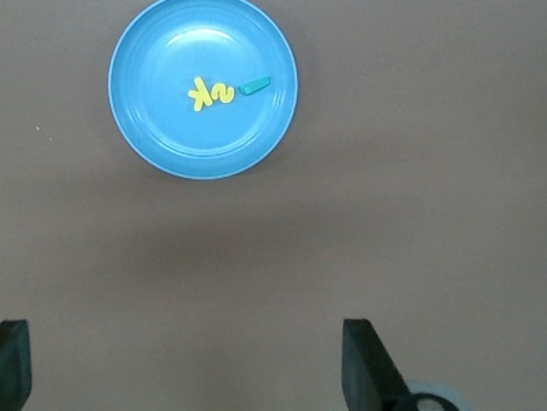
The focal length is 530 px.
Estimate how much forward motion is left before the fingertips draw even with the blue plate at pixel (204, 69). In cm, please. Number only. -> 41
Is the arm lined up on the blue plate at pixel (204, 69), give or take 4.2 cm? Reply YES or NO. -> NO.
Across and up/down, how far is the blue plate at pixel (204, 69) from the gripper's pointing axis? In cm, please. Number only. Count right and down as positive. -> (-1, -9)
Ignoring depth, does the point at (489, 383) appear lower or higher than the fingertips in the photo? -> Lower.
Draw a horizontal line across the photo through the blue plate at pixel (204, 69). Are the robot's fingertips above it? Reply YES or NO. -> NO.
